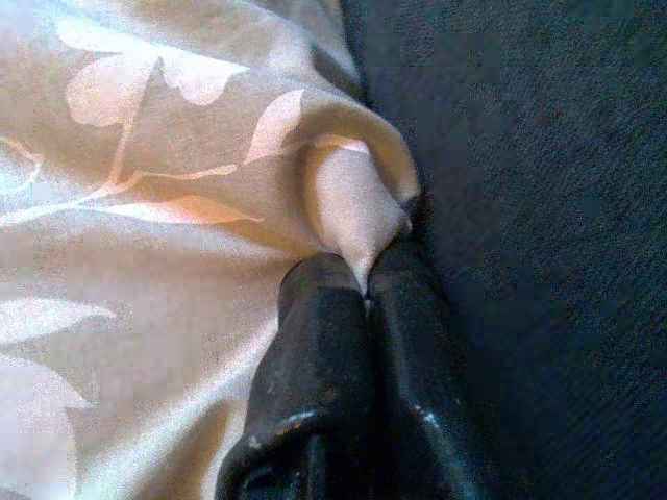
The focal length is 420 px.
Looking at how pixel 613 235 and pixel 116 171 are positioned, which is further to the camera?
pixel 116 171

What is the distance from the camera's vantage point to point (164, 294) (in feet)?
0.314

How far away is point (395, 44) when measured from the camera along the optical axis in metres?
0.099

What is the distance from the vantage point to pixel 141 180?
0.093m

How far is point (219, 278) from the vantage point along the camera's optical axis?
0.309 ft

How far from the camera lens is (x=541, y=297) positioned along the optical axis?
0.247 feet

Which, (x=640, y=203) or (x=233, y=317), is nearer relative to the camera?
(x=640, y=203)

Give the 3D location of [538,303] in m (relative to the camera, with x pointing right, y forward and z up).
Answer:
(0.037, 0.076, -0.010)

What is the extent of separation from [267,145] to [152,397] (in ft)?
0.195

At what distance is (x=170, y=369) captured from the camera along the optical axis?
0.302ft

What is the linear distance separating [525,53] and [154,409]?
0.103 metres

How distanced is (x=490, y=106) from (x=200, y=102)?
60 mm

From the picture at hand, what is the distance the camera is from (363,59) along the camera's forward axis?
0.330 ft

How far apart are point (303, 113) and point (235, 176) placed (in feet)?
0.065

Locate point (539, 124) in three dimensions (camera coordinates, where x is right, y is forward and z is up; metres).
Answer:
(0.037, 0.076, 0.022)

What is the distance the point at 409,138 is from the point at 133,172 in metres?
0.062

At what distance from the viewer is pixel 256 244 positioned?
9.2 centimetres

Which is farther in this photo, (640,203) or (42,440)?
(42,440)

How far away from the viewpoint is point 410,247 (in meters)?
0.089

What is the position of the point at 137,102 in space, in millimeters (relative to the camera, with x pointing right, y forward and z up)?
(-43, 92, 32)
